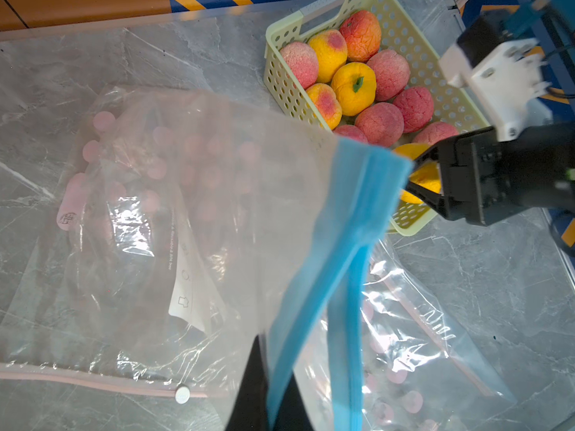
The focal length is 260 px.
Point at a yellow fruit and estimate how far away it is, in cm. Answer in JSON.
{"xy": [354, 80], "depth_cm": 36.6}
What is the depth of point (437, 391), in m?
0.358
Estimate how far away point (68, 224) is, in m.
0.310
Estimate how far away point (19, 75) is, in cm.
33.8
